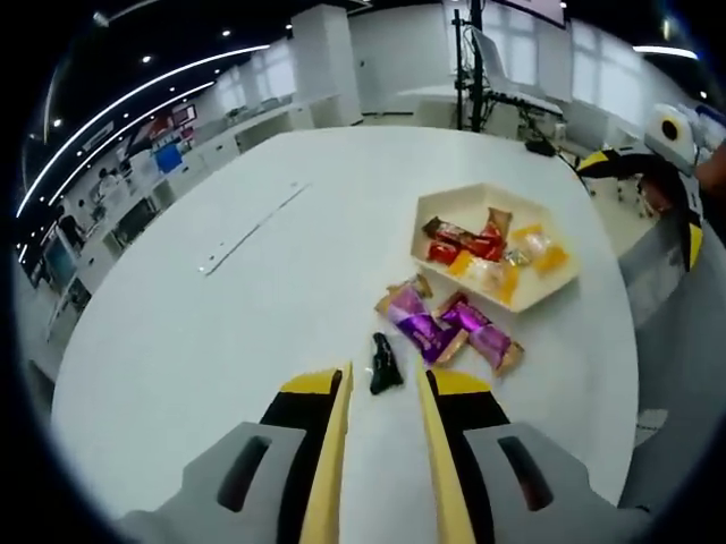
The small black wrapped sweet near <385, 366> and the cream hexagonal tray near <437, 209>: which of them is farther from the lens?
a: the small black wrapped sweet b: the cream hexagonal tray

b

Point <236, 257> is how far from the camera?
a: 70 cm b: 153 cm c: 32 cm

c

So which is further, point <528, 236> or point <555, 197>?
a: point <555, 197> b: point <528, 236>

a

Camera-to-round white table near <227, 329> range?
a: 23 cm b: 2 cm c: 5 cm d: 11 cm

a

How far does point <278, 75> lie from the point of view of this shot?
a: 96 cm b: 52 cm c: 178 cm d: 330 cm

d

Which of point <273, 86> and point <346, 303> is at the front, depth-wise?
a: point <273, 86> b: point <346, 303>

b

